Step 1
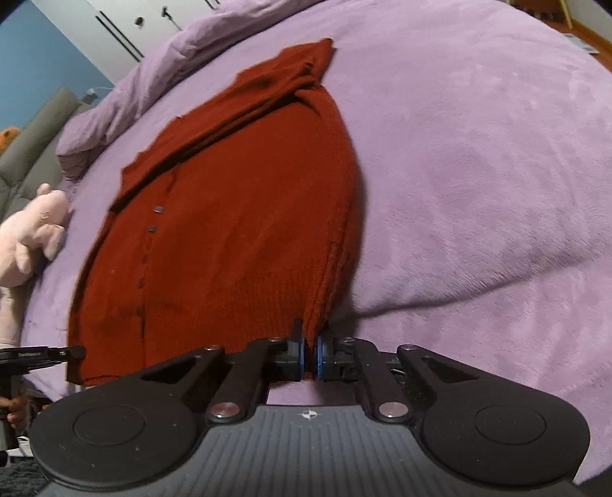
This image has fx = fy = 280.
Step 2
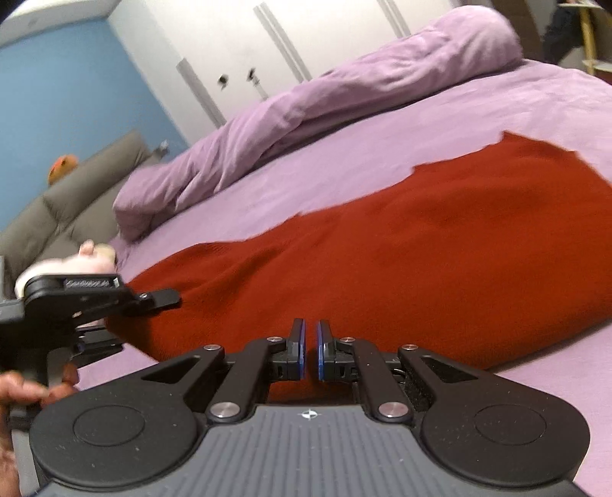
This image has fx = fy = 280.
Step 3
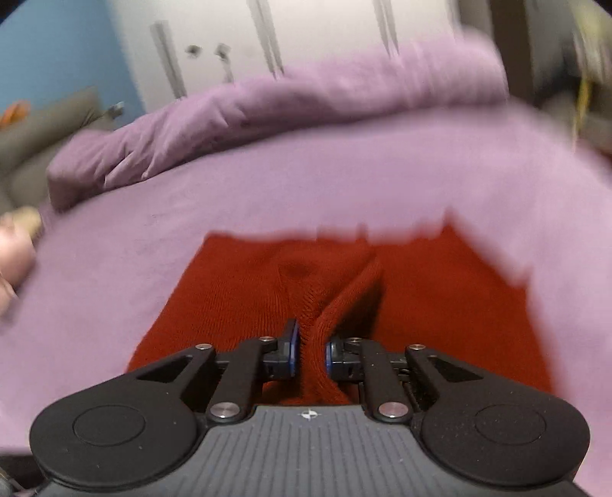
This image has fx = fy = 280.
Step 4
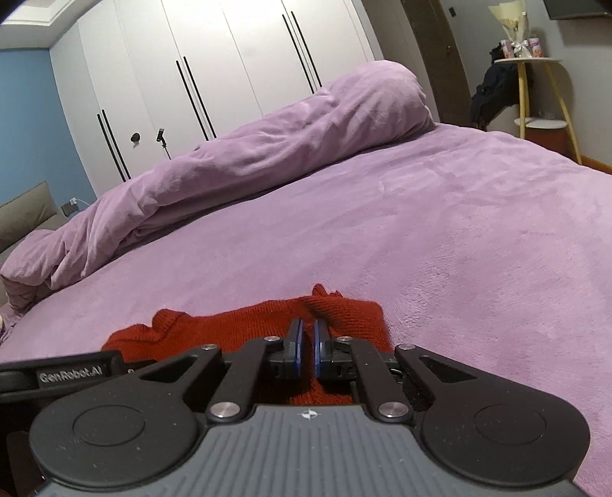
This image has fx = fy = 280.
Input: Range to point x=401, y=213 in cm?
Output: about 26.2 centimetres
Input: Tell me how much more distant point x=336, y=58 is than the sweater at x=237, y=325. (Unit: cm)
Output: about 131.4 centimetres
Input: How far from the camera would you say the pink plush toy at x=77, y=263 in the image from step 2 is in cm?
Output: about 52.3 centimetres
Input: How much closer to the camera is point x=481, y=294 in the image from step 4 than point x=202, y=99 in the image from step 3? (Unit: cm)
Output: 51.7 centimetres
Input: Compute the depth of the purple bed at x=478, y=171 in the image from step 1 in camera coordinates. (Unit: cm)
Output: about 13.0 centimetres
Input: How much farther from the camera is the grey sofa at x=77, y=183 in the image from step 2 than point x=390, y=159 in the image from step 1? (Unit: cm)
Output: 90.2 centimetres
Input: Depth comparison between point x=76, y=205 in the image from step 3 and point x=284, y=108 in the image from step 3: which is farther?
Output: point x=76, y=205 in the image from step 3
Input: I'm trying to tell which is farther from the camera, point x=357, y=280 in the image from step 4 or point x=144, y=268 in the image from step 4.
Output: point x=144, y=268 in the image from step 4
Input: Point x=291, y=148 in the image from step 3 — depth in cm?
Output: about 56.4 centimetres
